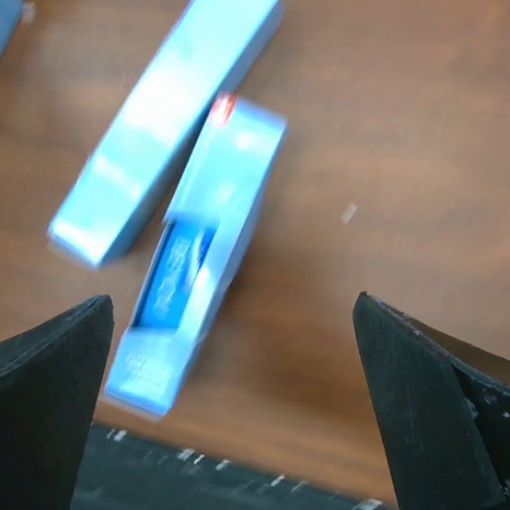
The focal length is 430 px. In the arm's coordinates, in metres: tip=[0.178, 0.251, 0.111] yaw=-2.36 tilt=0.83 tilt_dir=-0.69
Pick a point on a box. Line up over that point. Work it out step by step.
Box: at (229, 22)
Where the gripper would land: (253, 277)
Error right in the picture: about -0.008 m
Error up in the picture: about 0.122 m
Picture right, in the arm's axes = (cos(yaw), sin(yaw)) = (cos(-2.36), sin(-2.36)) = (-0.710, -0.704)
Picture up, in the arm's axes = (-sin(yaw), cos(yaw)) = (0.704, -0.710)
Move = error right * picture right + error up * picture up = -0.008 * (-0.710, -0.704) + 0.122 * (0.704, -0.710) = (0.092, -0.081) m
New position = tip + move = (0.178, 0.251) + (0.092, -0.081) = (0.270, 0.170) m
Distance to move = sqrt(0.092^2 + (-0.081)^2) = 0.123 m
Lined up already (within 0.02 m)? 0.123 >= 0.02, so no
